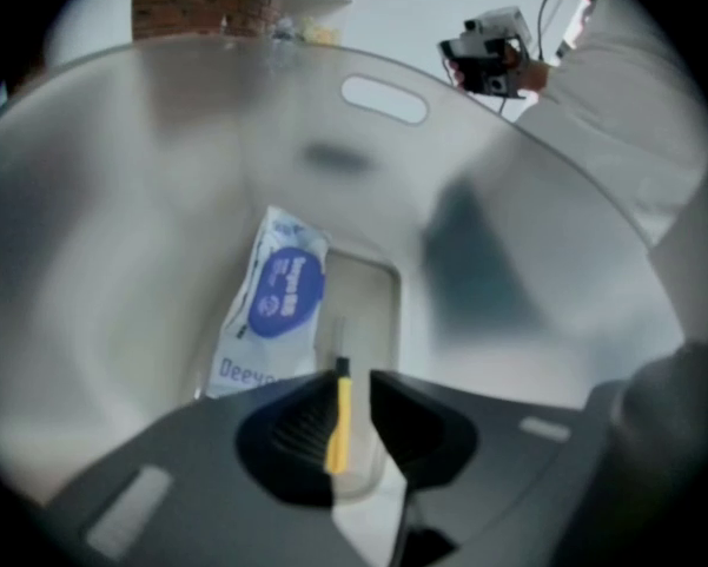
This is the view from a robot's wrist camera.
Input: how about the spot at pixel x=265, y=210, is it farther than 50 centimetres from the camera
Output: no
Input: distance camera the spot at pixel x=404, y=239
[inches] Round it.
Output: 10 inches
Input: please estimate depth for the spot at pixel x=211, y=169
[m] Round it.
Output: 0.12 metres
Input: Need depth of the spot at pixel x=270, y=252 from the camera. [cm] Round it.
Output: 20 centimetres
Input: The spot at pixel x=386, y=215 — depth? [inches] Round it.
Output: 9 inches
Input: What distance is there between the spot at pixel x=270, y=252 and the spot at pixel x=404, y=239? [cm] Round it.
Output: 18 centimetres
